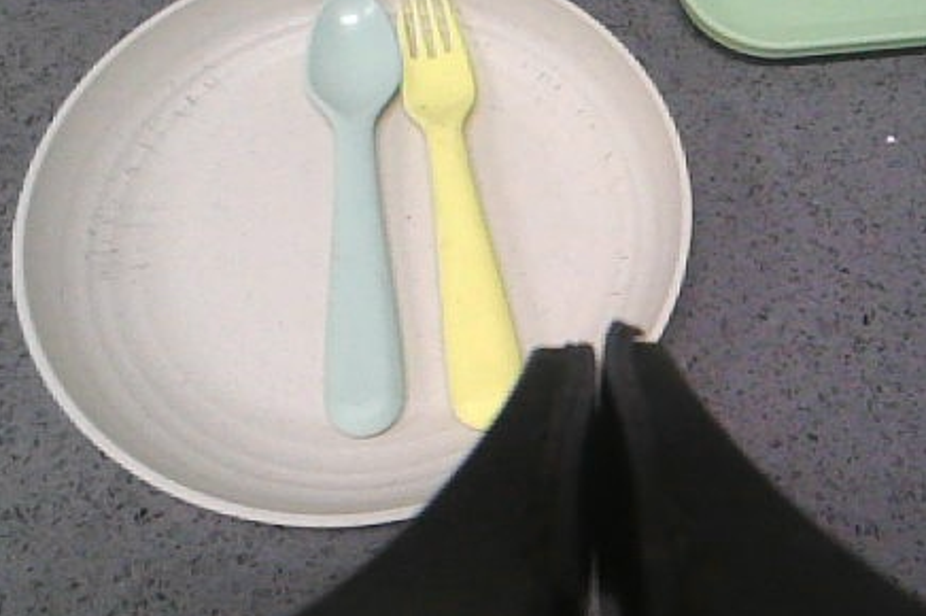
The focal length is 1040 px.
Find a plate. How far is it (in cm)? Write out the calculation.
Pixel: (173, 224)
Edge pixels: (73, 420), (602, 28)
Size in pixels = √((602 - 73)² + (420 - 28)²) = 658 px
Actual size ≈ 19.9 cm
Distance from the camera = focal length × actual size / size in pixels = 1040 × 19.9 / 658 = 31.5 cm
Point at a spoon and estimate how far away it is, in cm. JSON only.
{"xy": [351, 54], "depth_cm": 36.8}
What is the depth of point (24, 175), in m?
0.348
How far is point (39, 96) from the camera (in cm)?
36.4
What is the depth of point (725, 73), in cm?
38.7
